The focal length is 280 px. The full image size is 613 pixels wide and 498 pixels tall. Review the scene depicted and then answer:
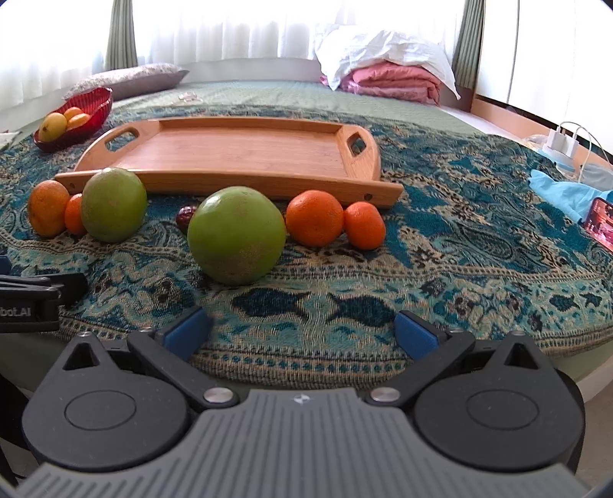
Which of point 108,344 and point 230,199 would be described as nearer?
point 108,344

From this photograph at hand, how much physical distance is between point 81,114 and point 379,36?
1.372 meters

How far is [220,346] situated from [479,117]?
174.9 cm

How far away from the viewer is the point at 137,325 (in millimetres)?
131

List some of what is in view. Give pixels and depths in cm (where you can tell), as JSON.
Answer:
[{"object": "blue cloth", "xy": [563, 192]}, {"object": "phone", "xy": [601, 223]}, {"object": "red bowl", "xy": [95, 102], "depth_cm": 50.2}, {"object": "empty wooden tray", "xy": [245, 153], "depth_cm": 33.8}]

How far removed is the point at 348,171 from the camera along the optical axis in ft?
1.008

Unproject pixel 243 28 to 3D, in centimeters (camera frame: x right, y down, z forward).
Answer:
(-36.0, -130.3, 134.1)

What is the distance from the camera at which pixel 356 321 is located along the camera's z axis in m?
0.147

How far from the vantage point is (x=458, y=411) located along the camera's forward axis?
0.046 meters

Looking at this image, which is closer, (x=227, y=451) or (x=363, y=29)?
(x=227, y=451)

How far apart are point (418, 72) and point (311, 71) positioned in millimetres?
675

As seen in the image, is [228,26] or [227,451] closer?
[227,451]

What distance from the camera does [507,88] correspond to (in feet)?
3.313

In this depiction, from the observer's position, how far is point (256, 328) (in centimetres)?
14.2

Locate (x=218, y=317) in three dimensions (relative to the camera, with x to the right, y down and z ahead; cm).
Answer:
(-4.5, 4.0, 14.6)

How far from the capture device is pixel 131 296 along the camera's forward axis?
0.482 feet

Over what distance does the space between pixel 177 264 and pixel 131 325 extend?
0.055 m

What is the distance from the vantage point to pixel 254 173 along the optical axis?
241 millimetres
